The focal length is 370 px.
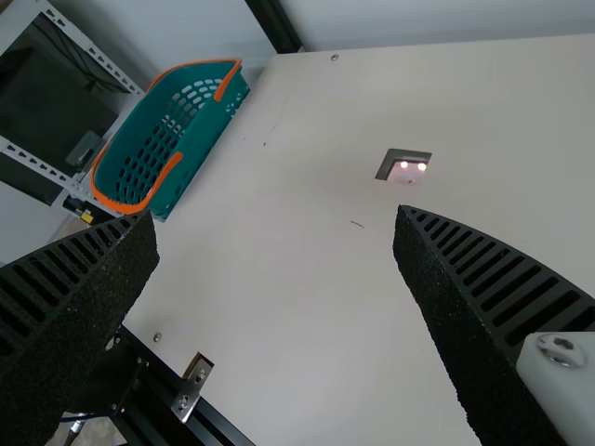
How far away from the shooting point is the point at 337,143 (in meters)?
0.552

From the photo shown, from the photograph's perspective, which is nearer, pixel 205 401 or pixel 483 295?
pixel 483 295

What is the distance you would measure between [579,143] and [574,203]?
7.2 cm

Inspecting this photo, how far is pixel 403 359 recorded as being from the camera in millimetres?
367

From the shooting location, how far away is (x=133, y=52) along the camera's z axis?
1197mm

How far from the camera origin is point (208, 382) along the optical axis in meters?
0.464

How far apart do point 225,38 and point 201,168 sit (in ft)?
1.295

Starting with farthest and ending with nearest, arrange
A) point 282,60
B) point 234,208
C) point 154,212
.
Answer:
point 282,60, point 154,212, point 234,208

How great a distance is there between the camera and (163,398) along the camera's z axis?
0.495 metres

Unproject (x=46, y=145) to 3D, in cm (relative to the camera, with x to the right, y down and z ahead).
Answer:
(-74.3, -22.8, 106.3)

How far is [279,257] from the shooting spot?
503mm

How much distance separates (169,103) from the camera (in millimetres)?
861

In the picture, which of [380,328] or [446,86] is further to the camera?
[446,86]

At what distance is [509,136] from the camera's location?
423 millimetres

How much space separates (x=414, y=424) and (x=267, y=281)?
0.798 feet

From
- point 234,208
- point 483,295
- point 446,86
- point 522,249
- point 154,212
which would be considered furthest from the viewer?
point 154,212

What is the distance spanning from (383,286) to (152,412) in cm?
36.1

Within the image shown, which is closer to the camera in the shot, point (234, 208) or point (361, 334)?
point (361, 334)

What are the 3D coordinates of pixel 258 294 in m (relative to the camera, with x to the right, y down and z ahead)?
(-0.053, 0.096, 0.491)

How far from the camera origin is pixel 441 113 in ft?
1.592

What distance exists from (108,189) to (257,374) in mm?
561

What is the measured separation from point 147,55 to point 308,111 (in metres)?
0.818

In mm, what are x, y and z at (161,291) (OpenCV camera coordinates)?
(-221, 111, 586)
